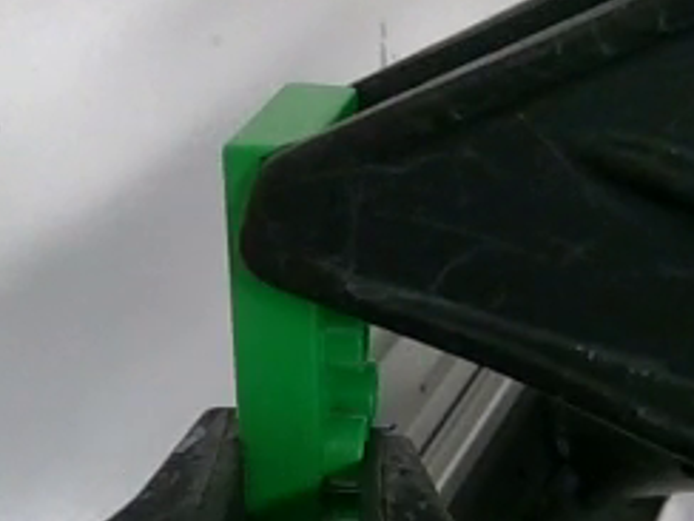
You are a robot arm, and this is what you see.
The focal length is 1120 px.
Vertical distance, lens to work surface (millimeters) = 299
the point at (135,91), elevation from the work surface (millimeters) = 0
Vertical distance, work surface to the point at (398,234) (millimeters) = 226
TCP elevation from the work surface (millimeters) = 187
